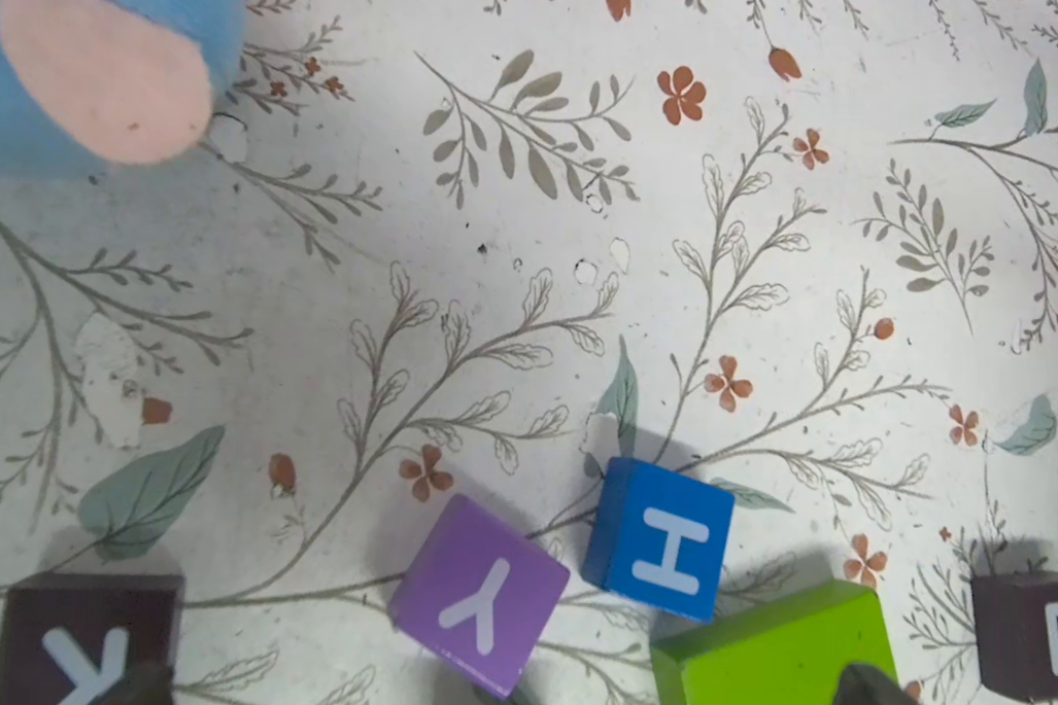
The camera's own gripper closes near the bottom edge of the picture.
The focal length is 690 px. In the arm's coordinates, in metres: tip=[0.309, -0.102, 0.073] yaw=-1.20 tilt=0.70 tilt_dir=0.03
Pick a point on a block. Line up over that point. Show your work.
Block: pixel (475, 602)
Spot straight below the gripper: (451, 612)
Offset right in the picture ~ 0.005 m
Offset up in the picture ~ 0.001 m
Picture right, in the arm's axes = (cos(yaw), sin(yaw)) = (cos(-1.20), sin(-1.20)) = (0.362, -0.932)
Picture up, in the arm's axes = (-sin(yaw), cos(yaw)) = (0.932, 0.362)
Move = offset right * picture right + offset up * picture up = 0.005 * (0.362, -0.932) + 0.001 * (0.932, 0.362) = (0.003, -0.004) m
Goal = tip + move = (0.309, -0.102) + (0.003, -0.004) = (0.312, -0.106) m
Distance to move = sqrt(0.003**2 + (-0.004)**2) = 0.005 m
Already lined up (within 0.02 m)? 0.005 < 0.02, so yes
